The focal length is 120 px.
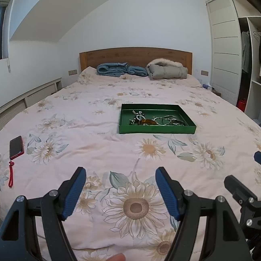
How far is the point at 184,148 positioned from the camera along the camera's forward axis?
37.3 centimetres

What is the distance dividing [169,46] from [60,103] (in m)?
1.85

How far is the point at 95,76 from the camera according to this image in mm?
1492

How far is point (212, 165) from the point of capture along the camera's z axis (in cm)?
29.9

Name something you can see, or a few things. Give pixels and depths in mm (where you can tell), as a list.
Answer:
- pink sunflower cover (102, 140): 412 mm
- green tray (157, 129): 438 mm
- grey coat (167, 70): 1381 mm
- red case (15, 147): 364 mm
- blue blanket (118, 69): 1511 mm
- wardrobe (259, 60)

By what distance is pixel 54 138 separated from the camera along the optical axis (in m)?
0.43

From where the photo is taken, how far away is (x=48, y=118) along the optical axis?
58.4 centimetres

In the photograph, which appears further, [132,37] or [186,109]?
[132,37]

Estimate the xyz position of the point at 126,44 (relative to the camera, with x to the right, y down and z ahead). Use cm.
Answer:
(-2.8, -137.6, 162.8)

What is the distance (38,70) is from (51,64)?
0.37m

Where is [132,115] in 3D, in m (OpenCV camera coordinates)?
(0.012, -0.067, 0.569)

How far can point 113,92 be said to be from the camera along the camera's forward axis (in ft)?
3.18

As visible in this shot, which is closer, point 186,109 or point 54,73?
point 186,109

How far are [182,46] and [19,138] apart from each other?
234.0 centimetres

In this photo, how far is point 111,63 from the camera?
1513mm

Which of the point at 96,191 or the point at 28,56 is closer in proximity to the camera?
the point at 96,191

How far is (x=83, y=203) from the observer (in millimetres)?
224

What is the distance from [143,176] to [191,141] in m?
0.23
